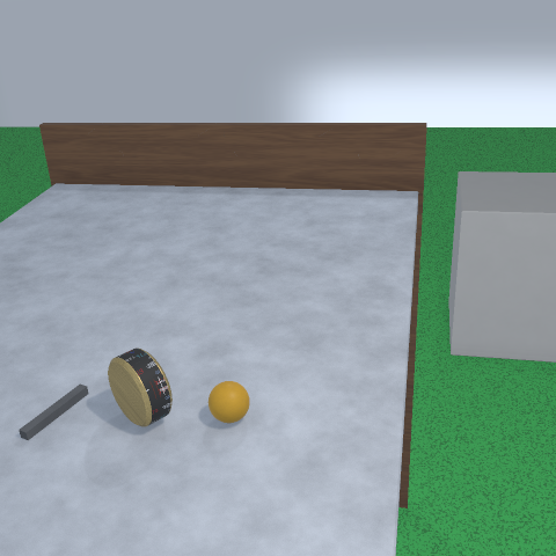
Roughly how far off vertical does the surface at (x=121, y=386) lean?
0 deg

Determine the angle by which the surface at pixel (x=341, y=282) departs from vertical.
90 deg

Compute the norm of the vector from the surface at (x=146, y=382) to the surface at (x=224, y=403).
0.088 m

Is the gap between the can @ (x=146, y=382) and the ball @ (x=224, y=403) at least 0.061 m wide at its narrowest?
no

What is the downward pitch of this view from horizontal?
27 deg

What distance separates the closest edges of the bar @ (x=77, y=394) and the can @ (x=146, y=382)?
0.053 m

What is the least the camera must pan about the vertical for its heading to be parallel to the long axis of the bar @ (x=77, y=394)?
31 deg

